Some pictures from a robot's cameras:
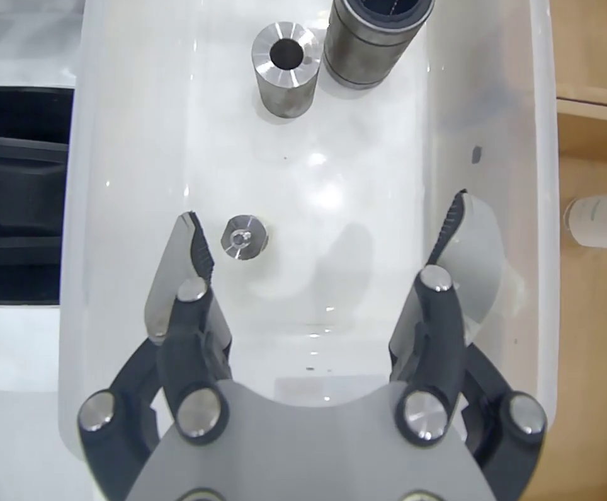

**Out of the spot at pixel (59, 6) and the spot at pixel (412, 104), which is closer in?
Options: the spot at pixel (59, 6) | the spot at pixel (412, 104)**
the spot at pixel (412, 104)

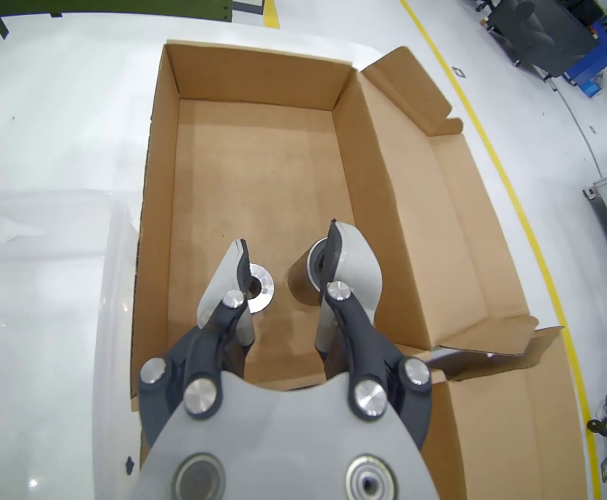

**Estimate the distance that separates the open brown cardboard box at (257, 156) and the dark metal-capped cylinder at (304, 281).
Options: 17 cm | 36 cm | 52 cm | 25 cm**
17 cm

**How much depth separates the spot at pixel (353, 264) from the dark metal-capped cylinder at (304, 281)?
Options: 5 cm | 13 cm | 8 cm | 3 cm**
8 cm

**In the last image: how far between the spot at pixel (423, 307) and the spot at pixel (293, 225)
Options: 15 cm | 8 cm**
15 cm

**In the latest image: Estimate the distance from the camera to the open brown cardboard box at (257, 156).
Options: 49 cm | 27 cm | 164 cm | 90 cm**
27 cm

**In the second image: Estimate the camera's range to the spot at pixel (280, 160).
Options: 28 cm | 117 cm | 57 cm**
28 cm

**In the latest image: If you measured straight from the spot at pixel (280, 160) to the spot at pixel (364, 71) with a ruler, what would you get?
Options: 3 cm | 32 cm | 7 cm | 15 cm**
15 cm

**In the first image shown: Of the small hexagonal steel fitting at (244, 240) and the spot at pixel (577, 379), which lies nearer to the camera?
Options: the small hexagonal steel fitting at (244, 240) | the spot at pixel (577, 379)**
the small hexagonal steel fitting at (244, 240)

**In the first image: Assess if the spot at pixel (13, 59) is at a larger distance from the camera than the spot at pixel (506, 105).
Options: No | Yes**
Yes

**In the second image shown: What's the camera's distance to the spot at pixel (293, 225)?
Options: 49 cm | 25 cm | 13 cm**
25 cm

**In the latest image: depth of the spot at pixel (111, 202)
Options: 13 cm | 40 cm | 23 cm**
13 cm

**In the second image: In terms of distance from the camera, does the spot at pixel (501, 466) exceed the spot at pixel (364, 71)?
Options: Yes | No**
No

